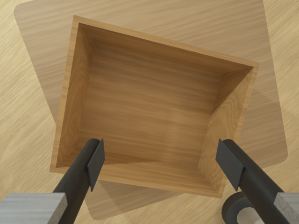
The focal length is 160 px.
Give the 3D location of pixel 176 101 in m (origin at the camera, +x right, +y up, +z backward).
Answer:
(0.052, 0.019, -0.309)

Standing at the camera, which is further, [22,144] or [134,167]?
[22,144]

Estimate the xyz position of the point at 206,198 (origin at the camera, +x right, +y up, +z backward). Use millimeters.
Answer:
(121, -183, -344)

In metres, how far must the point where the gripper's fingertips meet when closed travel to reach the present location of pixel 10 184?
0.351

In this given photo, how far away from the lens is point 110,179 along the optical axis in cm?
22.9

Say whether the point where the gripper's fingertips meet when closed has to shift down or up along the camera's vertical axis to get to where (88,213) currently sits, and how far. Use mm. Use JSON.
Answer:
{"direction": "down", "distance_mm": 179}

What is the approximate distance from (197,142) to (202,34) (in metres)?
0.206

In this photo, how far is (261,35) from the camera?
0.309m

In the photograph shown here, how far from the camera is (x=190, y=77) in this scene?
1.001ft

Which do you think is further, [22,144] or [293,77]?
[293,77]

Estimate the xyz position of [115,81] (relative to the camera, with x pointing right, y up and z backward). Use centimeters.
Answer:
(-6.2, 5.7, -29.5)

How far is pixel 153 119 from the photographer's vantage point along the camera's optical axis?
0.310 meters

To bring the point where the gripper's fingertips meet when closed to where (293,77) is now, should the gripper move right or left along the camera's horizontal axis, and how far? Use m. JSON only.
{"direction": "right", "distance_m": 0.281}

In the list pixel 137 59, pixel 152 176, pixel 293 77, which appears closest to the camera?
pixel 152 176

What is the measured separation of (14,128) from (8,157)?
0.190ft

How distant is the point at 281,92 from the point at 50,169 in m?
0.433

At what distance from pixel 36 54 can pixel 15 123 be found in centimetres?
13.0

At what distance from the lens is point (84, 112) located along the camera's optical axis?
0.976ft

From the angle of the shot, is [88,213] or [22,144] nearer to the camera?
[22,144]

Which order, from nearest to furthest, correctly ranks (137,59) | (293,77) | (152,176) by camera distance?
(152,176)
(137,59)
(293,77)

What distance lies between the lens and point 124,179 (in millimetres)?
231

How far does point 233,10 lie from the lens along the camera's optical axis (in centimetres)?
29.8

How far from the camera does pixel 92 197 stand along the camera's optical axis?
32.3cm

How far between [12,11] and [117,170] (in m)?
0.316

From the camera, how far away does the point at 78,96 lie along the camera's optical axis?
0.254m

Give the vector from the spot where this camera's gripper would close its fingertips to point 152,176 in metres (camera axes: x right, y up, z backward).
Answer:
(-0.004, -0.075, -0.137)
